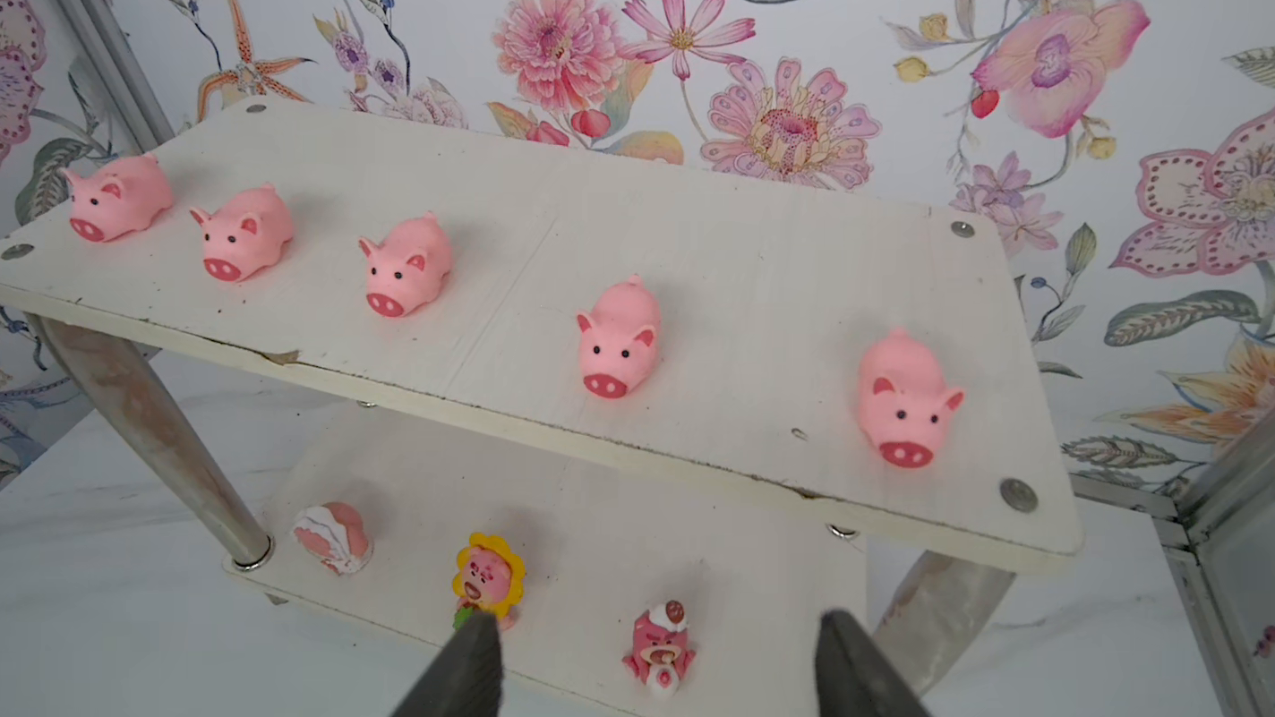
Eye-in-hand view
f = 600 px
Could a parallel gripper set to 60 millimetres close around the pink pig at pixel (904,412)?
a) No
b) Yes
b) Yes
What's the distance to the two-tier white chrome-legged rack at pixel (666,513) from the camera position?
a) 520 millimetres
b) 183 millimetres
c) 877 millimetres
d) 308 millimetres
a) 520 millimetres
